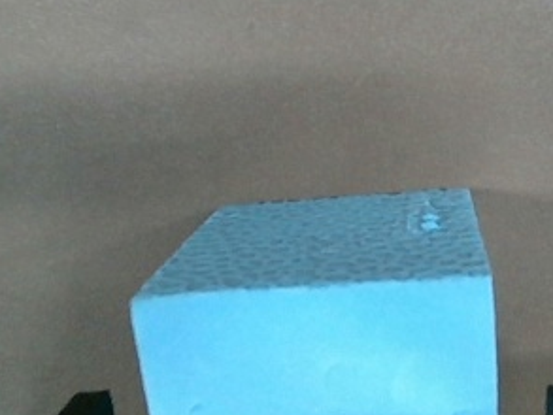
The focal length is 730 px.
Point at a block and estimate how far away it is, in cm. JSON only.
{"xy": [319, 332], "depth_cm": 11.8}
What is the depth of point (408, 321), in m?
0.117
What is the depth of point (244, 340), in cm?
11.8
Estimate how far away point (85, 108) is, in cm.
17.2
